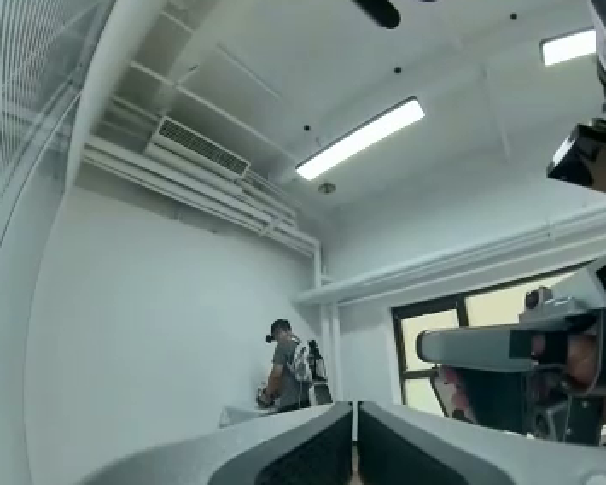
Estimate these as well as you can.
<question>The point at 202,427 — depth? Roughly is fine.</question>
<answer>7 ft</answer>
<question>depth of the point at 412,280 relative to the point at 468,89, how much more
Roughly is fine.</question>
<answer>3 ft</answer>
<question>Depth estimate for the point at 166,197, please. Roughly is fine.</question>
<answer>9 ft</answer>
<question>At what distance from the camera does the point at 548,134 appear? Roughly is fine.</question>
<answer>7 ft</answer>
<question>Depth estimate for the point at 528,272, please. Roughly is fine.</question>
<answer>7 ft</answer>
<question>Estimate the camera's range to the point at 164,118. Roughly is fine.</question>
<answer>6 ft</answer>
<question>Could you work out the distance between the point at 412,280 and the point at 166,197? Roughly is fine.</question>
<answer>10 ft</answer>
